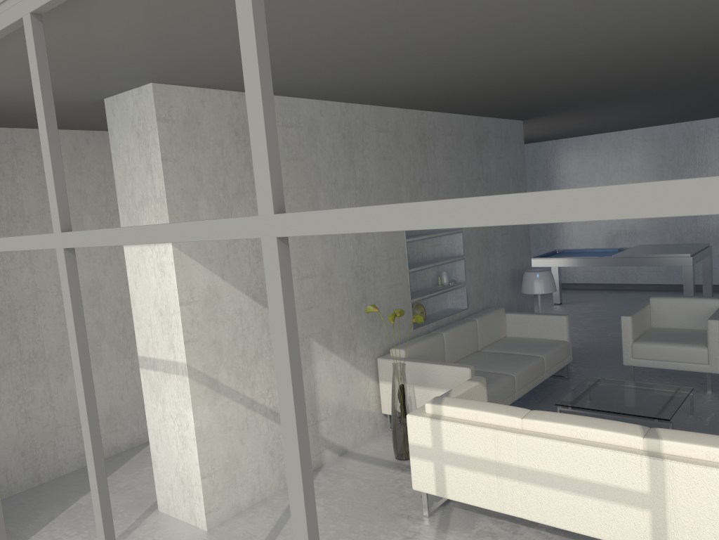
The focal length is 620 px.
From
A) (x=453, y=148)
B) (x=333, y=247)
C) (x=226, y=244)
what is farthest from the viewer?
(x=453, y=148)

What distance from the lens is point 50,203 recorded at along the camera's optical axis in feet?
6.41

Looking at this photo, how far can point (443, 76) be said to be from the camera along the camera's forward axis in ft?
12.7

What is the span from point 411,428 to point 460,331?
1.99 meters

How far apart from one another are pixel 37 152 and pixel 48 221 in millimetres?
485

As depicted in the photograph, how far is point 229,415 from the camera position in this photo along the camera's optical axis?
368 centimetres

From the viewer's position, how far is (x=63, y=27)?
88.5 inches

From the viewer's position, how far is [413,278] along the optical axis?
5561 millimetres

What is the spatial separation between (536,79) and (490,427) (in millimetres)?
2450

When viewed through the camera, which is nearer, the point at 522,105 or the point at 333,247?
the point at 333,247

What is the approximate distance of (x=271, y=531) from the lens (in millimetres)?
3486

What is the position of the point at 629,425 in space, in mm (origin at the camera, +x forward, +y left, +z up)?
(2850, -1236, -709)

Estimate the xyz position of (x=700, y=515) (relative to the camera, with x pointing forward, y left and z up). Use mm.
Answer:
(2557, -1400, -1005)

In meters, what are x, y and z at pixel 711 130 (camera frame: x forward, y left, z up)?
(8.85, -5.01, 1.98)

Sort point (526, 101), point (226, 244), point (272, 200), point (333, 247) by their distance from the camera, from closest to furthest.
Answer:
point (272, 200) → point (226, 244) → point (333, 247) → point (526, 101)

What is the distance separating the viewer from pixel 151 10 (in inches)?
85.1

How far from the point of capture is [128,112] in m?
3.45

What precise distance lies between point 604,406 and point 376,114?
272 centimetres

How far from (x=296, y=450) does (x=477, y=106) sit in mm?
4508

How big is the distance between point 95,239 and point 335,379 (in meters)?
2.81

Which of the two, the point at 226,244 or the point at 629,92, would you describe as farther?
the point at 629,92

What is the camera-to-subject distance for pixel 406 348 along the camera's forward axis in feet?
15.5

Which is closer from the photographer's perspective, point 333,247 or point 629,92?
point 333,247
